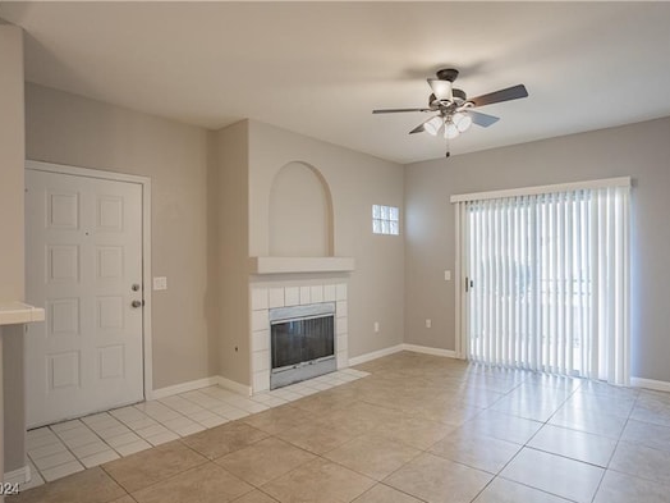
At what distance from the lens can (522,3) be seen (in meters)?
2.23

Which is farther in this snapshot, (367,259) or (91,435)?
(367,259)

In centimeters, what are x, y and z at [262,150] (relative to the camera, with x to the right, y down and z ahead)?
(-73, -103, 437)

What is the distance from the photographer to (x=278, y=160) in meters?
4.53

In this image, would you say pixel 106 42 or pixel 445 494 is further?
pixel 106 42

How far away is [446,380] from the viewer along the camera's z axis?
4.52m

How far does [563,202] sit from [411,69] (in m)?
2.61

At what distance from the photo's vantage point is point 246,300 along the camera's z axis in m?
4.28

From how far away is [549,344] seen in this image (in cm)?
466

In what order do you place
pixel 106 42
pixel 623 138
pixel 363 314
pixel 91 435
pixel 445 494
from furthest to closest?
1. pixel 363 314
2. pixel 623 138
3. pixel 91 435
4. pixel 106 42
5. pixel 445 494

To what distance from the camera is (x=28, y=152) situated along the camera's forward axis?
3.47 m

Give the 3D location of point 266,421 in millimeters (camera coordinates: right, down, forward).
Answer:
(-560, 1410, 3544)

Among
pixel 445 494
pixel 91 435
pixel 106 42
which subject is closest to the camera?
pixel 445 494

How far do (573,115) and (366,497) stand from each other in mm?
3807

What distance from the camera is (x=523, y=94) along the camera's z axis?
2708mm

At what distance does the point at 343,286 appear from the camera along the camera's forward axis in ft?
17.1

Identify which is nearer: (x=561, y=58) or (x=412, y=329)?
(x=561, y=58)

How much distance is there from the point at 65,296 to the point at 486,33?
3.80m

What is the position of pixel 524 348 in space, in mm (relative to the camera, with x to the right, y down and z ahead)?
(2247, 1149, 4852)

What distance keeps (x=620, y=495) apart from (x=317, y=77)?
3358 mm

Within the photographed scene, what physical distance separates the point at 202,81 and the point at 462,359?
14.3ft

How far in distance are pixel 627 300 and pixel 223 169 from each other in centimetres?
439

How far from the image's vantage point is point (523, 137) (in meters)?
4.73
